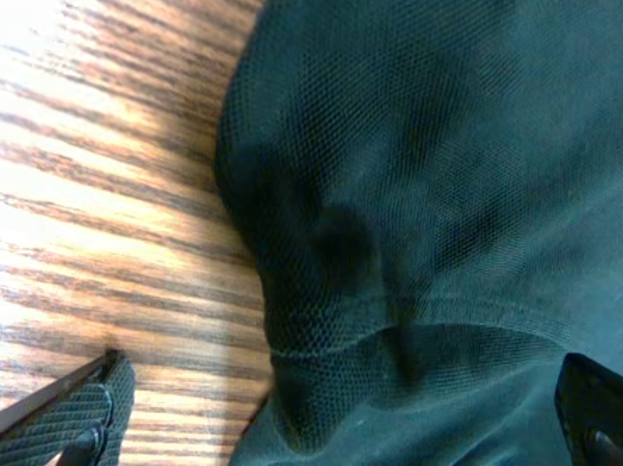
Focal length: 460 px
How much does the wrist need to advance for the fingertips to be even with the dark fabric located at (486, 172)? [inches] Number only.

1.0

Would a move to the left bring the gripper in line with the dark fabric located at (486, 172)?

No.

